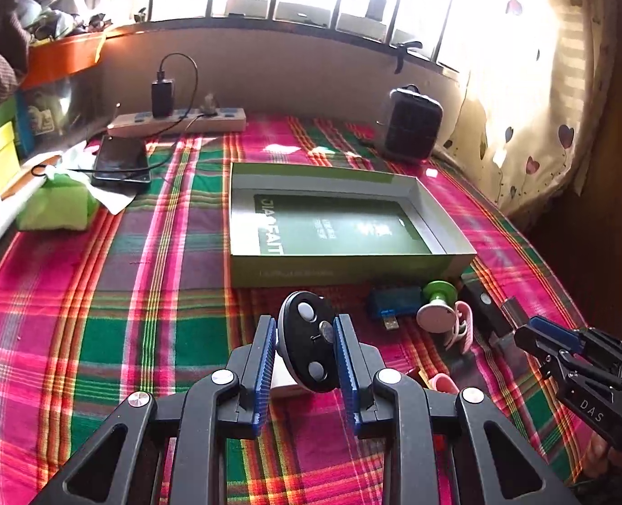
Distance of the spot at pixel [236, 364] from the lens? Answer in a sentence.
=> It's roughly 83 millimeters from the lens.
Checking: how far is the spot at pixel [499, 165] from my camera right now? Tell me briefly.
=> About 566 millimeters.
How far into the scene is the spot at pixel [174, 324], counting from the camera? Tell me briefly.
=> Depth: 175 millimeters.
Say which is more distant from the camera: the spot at pixel [315, 363] or the spot at pixel [464, 380]. Tell me briefly.
=> the spot at pixel [464, 380]
